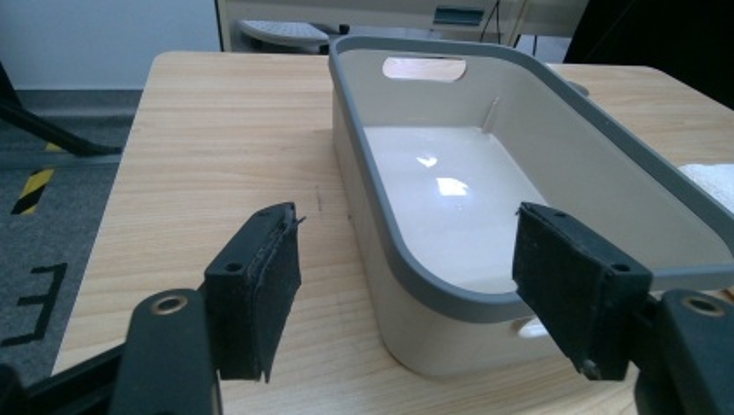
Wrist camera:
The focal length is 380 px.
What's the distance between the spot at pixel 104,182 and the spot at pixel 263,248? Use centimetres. Straight line: 118.1 centimetres.
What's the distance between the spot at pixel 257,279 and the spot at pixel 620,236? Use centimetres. Straight line: 27.1 centimetres.
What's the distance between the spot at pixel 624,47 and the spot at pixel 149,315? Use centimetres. Straight line: 162.8 centimetres.
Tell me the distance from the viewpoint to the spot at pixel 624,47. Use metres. About 1.280 metres from the camera.
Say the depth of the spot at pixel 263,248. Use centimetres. I'd say 7.9 centimetres.
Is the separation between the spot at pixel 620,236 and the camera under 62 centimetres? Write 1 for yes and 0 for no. 1
